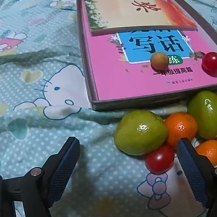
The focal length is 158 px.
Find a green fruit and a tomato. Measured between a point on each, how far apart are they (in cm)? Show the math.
Green fruit: pixel (141, 135), depth ≈ 13.0 cm
Tomato: pixel (160, 158), depth ≈ 13.9 cm
Offset in the image plane ≈ 3.2 cm
Depth offset = 13.9 - 13.0 = 0.9 cm
Distance = sqrt(offset in the image plane^2 + depth offset^2) = sqrt(3.2^2 + 0.9^2) = 3.3 cm
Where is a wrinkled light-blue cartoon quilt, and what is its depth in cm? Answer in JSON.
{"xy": [18, 81], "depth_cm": 16.6}
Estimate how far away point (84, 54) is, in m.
0.173
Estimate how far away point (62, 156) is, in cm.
8.8
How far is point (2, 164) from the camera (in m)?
0.110
